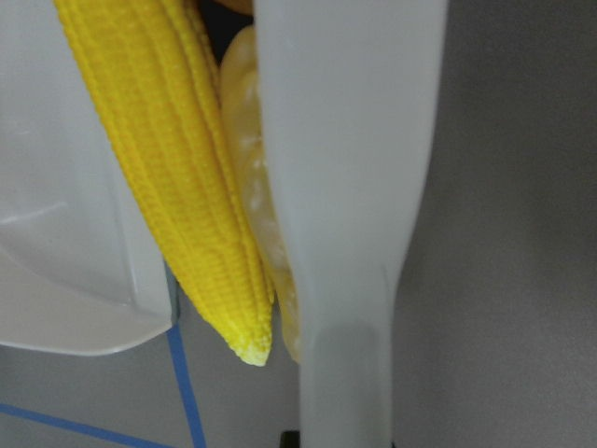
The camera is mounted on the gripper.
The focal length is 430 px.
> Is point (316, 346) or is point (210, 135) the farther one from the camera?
Point (210, 135) is the farther one.
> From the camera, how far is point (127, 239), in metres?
About 0.231 meters.
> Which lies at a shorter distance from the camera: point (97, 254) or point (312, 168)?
The nearer one is point (312, 168).
